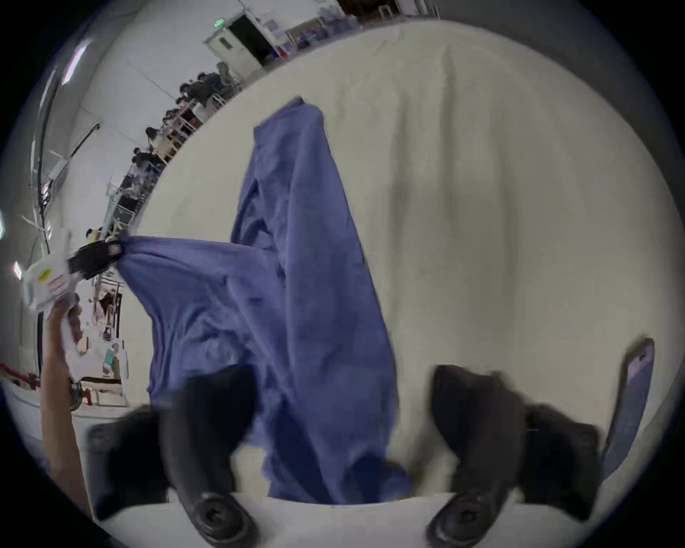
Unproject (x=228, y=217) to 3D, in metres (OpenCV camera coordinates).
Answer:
(-0.170, -0.085, 0.264)

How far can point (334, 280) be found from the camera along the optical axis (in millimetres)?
163

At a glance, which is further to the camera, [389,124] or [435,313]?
[389,124]

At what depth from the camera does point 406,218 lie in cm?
15.4

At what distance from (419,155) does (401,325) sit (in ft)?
0.514

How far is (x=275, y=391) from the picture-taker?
0.182 metres

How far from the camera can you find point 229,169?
12.71 inches

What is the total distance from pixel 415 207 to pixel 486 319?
0.332 feet

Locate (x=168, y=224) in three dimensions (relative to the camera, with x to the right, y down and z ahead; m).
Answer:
(-0.479, -0.138, 0.415)

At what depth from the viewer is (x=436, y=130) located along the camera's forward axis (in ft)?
0.543

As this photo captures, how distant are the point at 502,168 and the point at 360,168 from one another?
139 millimetres

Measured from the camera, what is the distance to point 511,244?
4.50 inches

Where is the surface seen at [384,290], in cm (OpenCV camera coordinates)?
(3.1, 1.2, 14.7)

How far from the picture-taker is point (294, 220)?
188 mm

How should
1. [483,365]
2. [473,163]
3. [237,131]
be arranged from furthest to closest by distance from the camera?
[237,131] → [473,163] → [483,365]

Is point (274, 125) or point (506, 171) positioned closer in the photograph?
point (506, 171)

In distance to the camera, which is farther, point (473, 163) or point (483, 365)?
point (473, 163)

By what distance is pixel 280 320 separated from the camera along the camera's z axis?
19.7cm

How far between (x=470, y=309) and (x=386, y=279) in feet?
0.212

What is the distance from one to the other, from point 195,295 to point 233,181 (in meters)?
0.201

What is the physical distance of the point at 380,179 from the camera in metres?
0.174

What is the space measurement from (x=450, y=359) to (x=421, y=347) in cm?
2.2

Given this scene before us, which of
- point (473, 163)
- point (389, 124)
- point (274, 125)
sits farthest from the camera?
point (274, 125)
